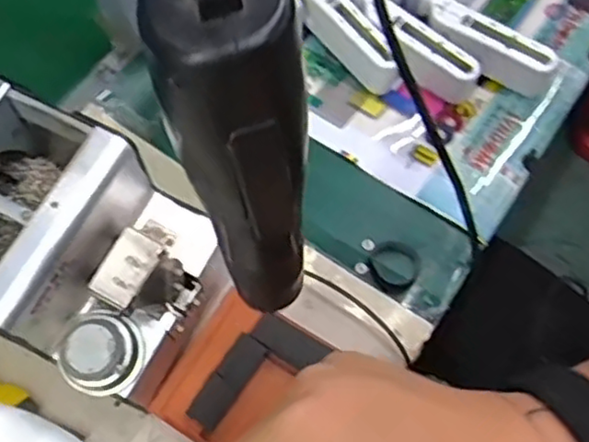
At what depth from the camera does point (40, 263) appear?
347mm

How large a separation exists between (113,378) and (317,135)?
263 mm

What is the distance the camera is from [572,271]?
1.373 metres

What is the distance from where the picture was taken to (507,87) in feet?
1.819

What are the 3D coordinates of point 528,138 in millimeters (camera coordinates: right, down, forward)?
(188, -66, 538)

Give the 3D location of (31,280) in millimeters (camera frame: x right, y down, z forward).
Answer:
(-137, 31, 345)

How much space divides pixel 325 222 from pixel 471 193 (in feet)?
0.380

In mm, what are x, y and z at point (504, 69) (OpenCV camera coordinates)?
(166, -120, 531)

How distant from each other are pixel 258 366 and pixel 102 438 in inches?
4.90

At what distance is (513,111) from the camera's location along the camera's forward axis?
55.1cm

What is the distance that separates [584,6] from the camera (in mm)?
595

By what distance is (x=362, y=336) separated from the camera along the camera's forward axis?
0.481 metres

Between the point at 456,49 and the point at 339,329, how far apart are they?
240 millimetres

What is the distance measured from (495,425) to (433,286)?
274 mm

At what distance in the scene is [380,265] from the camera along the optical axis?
495 millimetres

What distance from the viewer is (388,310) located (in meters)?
0.479

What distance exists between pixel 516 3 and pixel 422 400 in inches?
19.22

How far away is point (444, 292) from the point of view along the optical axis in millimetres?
488
